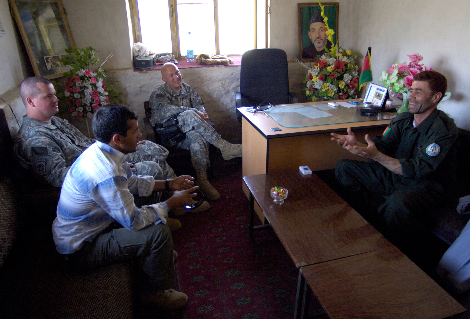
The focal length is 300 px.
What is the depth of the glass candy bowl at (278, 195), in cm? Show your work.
Opposite edges: (279, 186), (279, 204)
Actual size ≈ 9.7 cm
Size in pixels = 204 − 186 = 18 px
Distance = focal length × actual size / size in pixels = 300 × 9.7 / 18 = 161.7 cm
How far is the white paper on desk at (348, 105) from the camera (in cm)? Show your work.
Opposite edges: (337, 102), (354, 107)
Actual size ≈ 15.5 cm
Size in pixels = √((354 − 337)² + (107 − 102)²) = 18 px
Distance = focal length × actual size / size in pixels = 300 × 15.5 / 18 = 258.3 cm
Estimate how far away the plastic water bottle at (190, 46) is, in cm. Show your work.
Opposite edges: (190, 32), (190, 61)
Actual size ≈ 35.5 cm
Size in pixels = 61 − 32 = 29 px
Distance = focal length × actual size / size in pixels = 300 × 35.5 / 29 = 367.2 cm
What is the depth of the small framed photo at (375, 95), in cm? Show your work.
Opposite edges: (380, 85), (372, 105)
Actual size ≈ 17.7 cm
Size in pixels = √((380 − 372)² + (105 − 85)²) = 22 px
Distance = focal length × actual size / size in pixels = 300 × 17.7 / 22 = 241.4 cm
